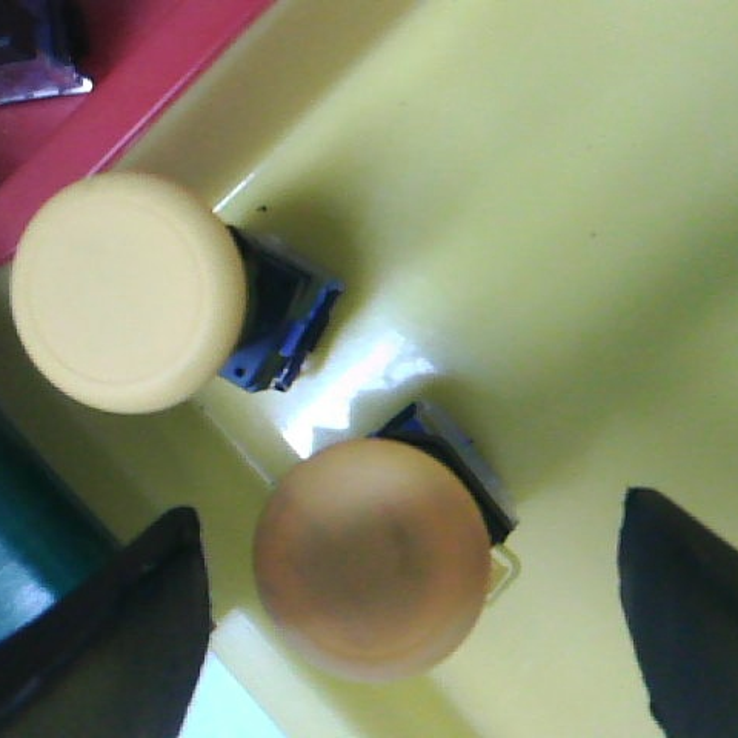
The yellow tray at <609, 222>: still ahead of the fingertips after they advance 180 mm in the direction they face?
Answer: No
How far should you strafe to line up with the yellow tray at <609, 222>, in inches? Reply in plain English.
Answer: The sideways correction needed to align the end effector with the yellow tray at <609, 222> is 1.9 in right.
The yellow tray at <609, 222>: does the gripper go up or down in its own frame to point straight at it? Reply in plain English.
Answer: In the end effector's frame, the vertical direction toward the yellow tray at <609, 222> is up.
